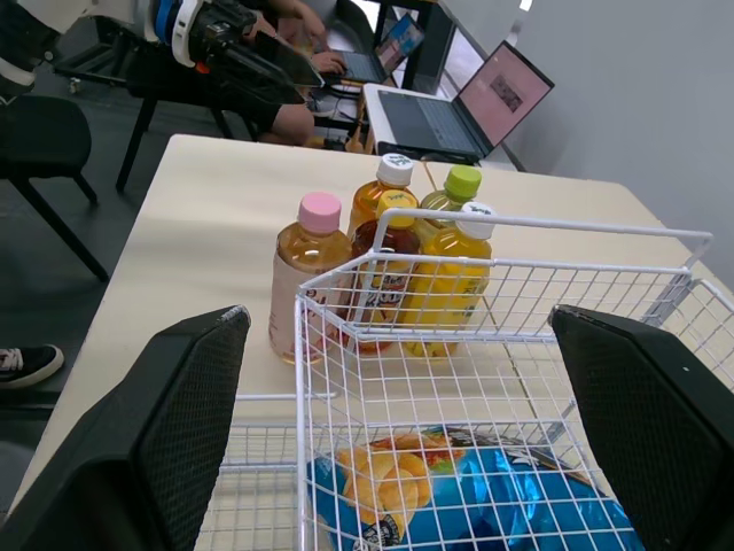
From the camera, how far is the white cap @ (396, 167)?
40.1 cm.
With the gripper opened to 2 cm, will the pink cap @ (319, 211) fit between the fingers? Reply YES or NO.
NO.
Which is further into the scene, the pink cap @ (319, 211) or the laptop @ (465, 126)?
The laptop.
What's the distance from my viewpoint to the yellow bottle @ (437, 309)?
37.1 cm.
